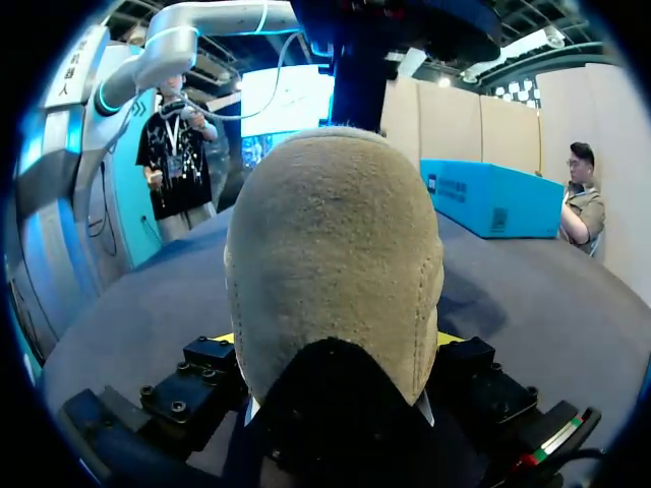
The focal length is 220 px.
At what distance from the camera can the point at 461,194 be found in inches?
15.79

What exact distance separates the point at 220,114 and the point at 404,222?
269.0 centimetres

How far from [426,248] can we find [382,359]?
1.44 inches

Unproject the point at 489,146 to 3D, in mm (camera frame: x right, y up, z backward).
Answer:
(1764, 1215, -1851)

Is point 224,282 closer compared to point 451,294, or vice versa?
point 451,294

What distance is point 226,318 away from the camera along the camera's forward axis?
6.67 inches

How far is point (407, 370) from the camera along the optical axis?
60 mm

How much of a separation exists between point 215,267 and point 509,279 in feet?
1.289

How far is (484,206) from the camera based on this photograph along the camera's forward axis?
324 millimetres

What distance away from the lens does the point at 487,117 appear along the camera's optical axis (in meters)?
1.701

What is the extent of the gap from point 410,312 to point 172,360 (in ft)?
0.580

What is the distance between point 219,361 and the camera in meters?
0.064

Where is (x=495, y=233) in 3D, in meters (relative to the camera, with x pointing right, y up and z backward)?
(0.302, 0.032, -0.335)

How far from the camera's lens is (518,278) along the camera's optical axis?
20.9 cm

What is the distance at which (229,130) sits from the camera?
188.8cm

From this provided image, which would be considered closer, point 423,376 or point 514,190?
point 423,376

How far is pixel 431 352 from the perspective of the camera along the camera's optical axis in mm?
66

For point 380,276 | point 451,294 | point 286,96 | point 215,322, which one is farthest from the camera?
point 286,96

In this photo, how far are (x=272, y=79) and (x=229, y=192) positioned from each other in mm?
1298

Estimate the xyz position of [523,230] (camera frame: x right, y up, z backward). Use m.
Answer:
(0.393, 0.042, -0.333)

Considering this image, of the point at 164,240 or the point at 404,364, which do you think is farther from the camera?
the point at 164,240

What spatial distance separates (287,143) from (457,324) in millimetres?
180

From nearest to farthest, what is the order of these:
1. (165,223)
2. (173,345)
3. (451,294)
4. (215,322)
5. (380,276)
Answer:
(380,276), (173,345), (215,322), (451,294), (165,223)
